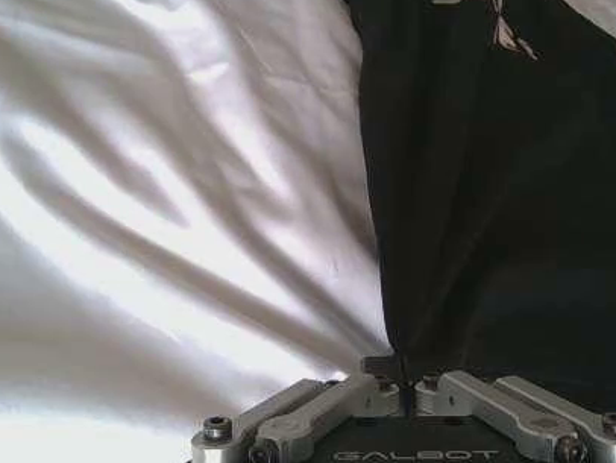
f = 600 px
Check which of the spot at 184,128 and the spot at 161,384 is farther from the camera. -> the spot at 184,128
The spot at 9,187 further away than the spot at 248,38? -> no
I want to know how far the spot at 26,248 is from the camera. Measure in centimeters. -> 23.9 centimeters
